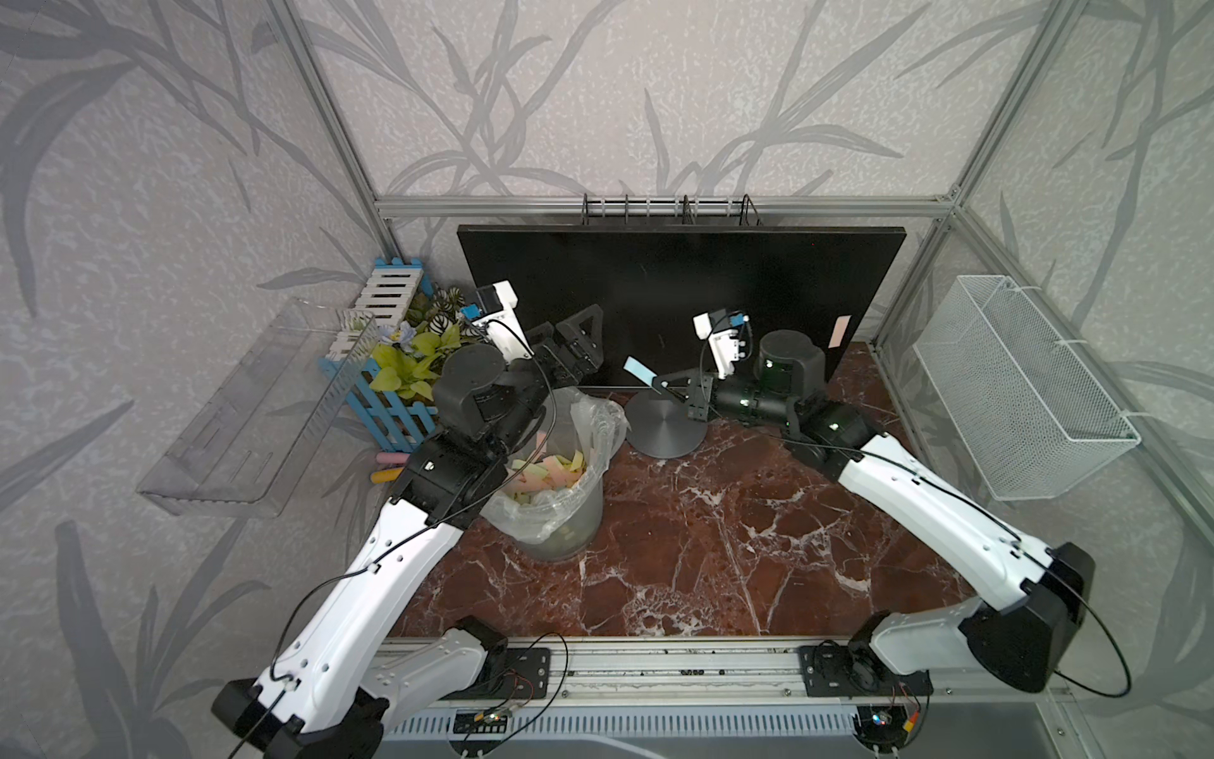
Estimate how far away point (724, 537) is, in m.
0.899
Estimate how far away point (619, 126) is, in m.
0.866
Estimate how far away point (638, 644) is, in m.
0.795
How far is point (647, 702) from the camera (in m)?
0.731
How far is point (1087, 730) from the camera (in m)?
0.708
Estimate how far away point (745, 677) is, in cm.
75.7
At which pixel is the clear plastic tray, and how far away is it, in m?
(252, 444), 0.693 m
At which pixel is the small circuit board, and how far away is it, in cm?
(481, 722), 71.3 cm
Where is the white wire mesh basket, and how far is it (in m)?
(1036, 421), 0.645 m
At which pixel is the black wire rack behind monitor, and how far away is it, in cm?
(592, 207), 95.8 cm
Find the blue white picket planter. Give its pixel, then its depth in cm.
(387, 296), 95.7 cm
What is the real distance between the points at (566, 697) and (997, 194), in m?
1.168
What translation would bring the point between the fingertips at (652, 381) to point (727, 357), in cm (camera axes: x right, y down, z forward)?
9.8, -3.2, -4.5
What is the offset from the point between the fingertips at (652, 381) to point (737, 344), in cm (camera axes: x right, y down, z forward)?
11.2, -4.9, -4.6
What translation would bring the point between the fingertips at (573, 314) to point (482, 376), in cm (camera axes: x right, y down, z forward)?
-5.8, 8.2, -18.1
